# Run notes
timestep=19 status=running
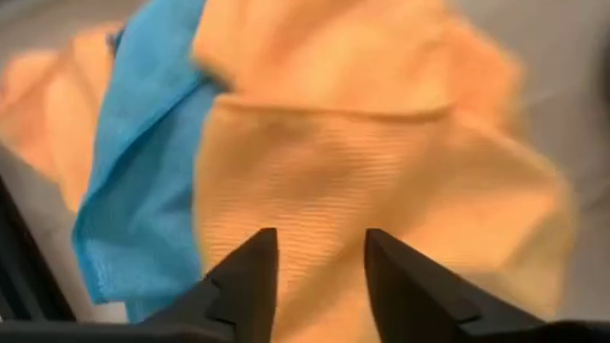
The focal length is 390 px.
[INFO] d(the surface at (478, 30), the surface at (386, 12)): 8.9 cm
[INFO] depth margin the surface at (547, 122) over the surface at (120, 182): 8.1 cm
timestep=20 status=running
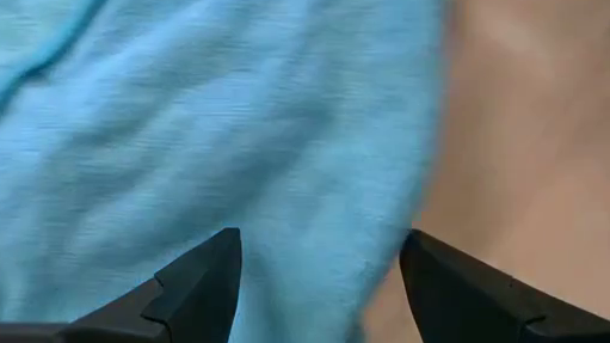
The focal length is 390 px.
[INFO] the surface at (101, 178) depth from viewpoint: 13.0 cm
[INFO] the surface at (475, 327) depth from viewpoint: 7.2 cm
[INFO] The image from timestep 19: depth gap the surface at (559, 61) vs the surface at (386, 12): 6.4 cm
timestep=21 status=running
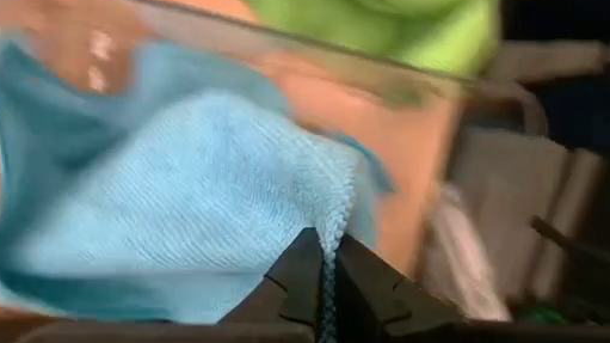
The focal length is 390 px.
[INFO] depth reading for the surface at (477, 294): 28.4 cm
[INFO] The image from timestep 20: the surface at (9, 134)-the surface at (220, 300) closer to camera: the surface at (220, 300)
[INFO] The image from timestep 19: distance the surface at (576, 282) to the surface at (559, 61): 12.7 cm
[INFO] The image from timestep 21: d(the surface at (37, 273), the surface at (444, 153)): 29.3 cm
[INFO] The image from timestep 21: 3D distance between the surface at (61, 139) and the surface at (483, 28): 24.0 cm
